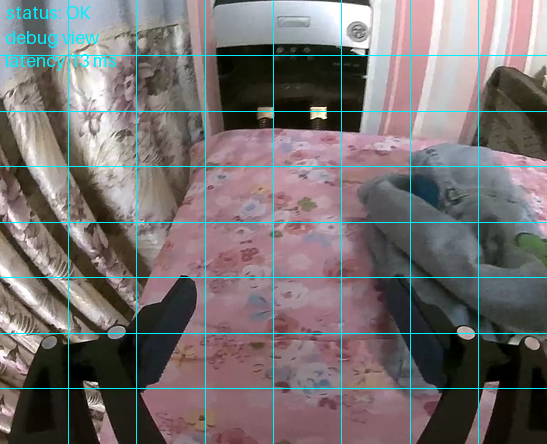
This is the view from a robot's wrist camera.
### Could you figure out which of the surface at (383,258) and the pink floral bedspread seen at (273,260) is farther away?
The pink floral bedspread seen at (273,260).

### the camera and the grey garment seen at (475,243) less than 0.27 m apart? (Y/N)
Y.

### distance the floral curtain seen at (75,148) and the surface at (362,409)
Roughly 0.482 m.

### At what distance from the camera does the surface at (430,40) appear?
Roughly 0.653 m.

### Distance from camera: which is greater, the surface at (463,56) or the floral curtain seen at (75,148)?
The surface at (463,56).

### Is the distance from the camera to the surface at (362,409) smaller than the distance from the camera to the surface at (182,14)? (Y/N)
Y.

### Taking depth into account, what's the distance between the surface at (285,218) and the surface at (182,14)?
Roughly 0.773 m.

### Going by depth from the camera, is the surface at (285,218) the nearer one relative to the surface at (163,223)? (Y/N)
Y.

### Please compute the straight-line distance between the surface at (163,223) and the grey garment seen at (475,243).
Roughly 0.496 m.

